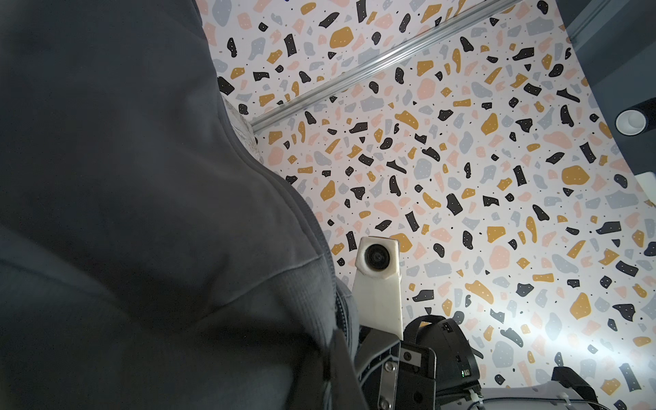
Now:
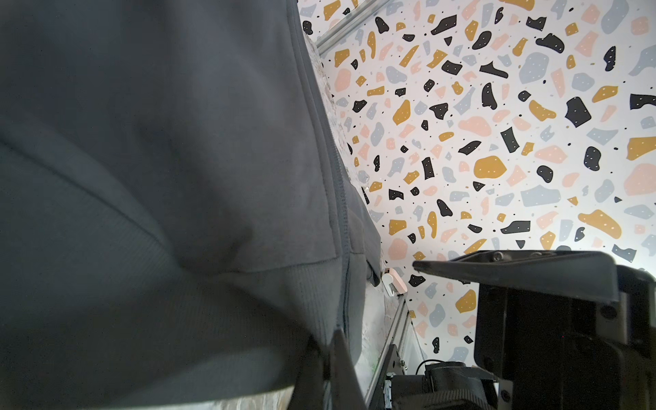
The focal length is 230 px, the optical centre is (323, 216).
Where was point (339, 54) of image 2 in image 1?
[273, 134]
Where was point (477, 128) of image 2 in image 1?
[388, 210]
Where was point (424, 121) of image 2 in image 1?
[347, 200]
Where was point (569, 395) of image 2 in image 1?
out of view
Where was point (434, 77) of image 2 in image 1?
[353, 165]
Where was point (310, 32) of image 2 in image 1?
[245, 112]
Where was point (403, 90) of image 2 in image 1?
[328, 172]
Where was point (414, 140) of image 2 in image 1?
[339, 215]
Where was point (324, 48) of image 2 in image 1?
[259, 127]
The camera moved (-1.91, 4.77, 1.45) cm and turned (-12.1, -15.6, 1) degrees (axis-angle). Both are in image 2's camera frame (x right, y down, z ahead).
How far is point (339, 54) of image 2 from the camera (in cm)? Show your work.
In image 1: (273, 134)
Lens distortion: small, but non-square pixels can throw off triangulation
Estimated depth ≈ 68.7 cm
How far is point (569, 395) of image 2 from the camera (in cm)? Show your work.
In image 1: out of view, so can't triangulate
Estimated depth ≈ 11.0 cm
